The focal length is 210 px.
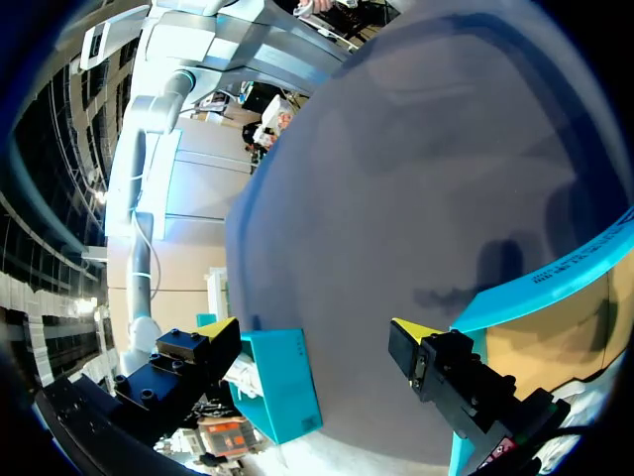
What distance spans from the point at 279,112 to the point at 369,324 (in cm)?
247.7

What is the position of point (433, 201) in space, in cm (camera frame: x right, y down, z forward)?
(17.5, -6.1, 27.0)

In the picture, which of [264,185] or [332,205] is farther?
[264,185]

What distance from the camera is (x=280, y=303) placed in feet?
1.95

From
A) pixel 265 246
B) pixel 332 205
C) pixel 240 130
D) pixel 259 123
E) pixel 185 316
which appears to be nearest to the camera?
pixel 332 205

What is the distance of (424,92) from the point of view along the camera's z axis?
0.27 meters

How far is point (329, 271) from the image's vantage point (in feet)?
1.44

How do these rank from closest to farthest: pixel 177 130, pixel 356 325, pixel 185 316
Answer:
pixel 356 325 < pixel 177 130 < pixel 185 316

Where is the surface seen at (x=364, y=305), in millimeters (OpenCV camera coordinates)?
(89, 114, 361)

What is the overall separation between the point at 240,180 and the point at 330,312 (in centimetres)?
261.7

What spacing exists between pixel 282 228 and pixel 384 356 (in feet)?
1.44

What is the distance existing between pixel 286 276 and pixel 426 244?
39.6 cm

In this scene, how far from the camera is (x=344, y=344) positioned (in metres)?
0.39

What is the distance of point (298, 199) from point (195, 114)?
3.21 m

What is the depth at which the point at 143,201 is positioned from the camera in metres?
1.39

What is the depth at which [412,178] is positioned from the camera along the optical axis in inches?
11.75

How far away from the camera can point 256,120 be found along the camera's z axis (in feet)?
8.83

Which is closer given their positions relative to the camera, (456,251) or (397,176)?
(456,251)

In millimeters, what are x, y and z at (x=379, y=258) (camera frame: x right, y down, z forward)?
(110, 26, 343)

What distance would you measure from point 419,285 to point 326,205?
266 mm

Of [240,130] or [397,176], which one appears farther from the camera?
[240,130]

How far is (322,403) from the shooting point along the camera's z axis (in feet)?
1.38

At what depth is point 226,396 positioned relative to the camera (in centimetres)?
106.6
